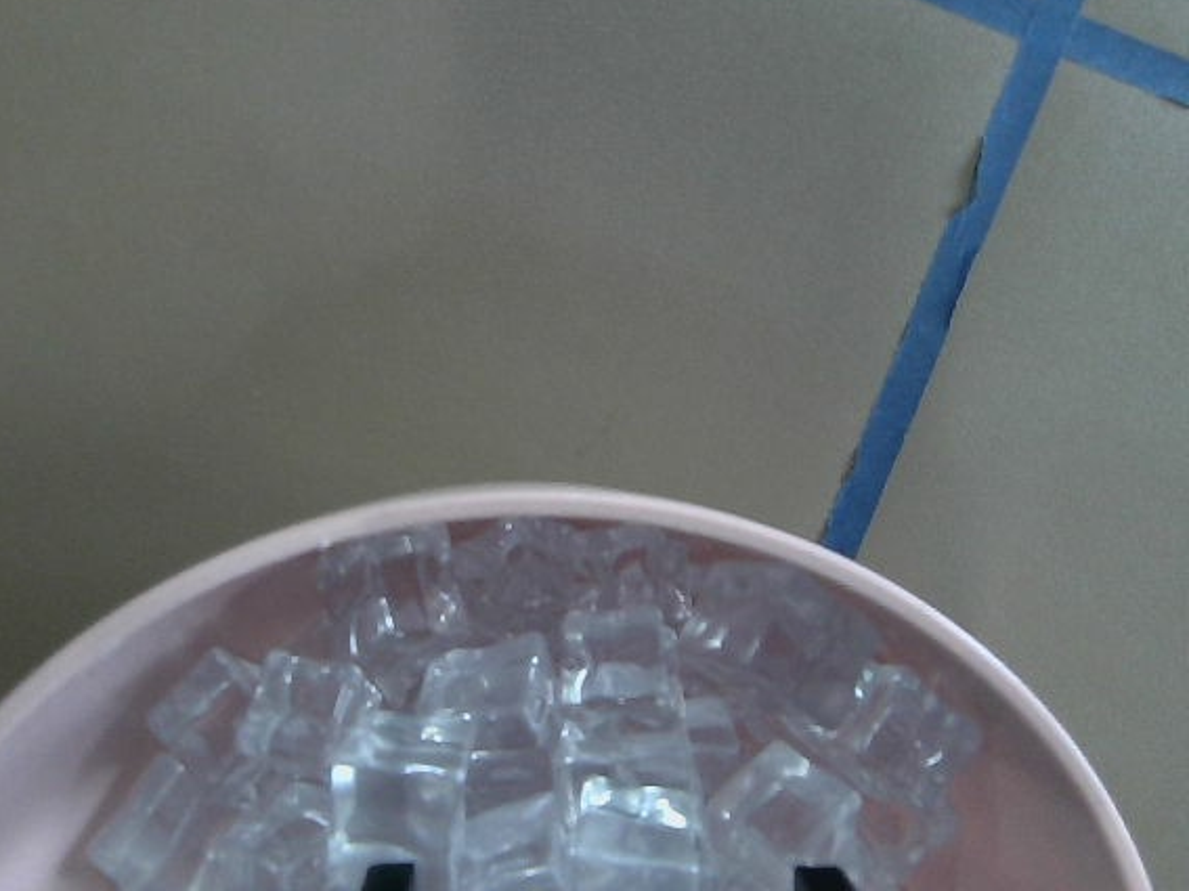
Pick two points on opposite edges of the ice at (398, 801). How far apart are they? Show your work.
Actual span ~ 2.4 cm
Edge pixels: (331, 800), (461, 803)
Apparent span = sqrt((461 - 331)**2 + (803 - 800)**2) = 130 px
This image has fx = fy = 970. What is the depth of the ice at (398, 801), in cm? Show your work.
Depth = focal length * actual span / apparent span = 970 * 2.4 / 130 = 17.9 cm
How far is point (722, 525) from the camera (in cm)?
13.2
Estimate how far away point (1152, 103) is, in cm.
22.6
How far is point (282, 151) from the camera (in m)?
0.22
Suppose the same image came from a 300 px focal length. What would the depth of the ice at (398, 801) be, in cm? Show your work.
Depth = focal length * actual span / apparent span = 300 * 2.4 / 130 = 5.5 cm
